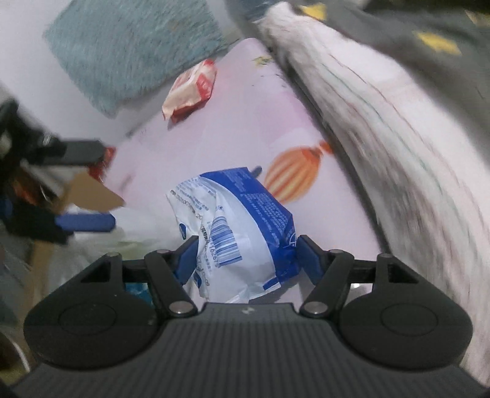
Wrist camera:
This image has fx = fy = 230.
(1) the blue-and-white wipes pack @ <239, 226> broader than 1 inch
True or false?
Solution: True.
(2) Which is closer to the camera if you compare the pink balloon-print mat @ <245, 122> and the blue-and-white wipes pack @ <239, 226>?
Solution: The blue-and-white wipes pack.
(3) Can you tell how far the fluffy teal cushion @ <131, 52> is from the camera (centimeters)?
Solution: Around 133.2 centimeters.
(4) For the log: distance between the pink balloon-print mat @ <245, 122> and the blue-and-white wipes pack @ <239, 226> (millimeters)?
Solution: Around 231 millimeters.
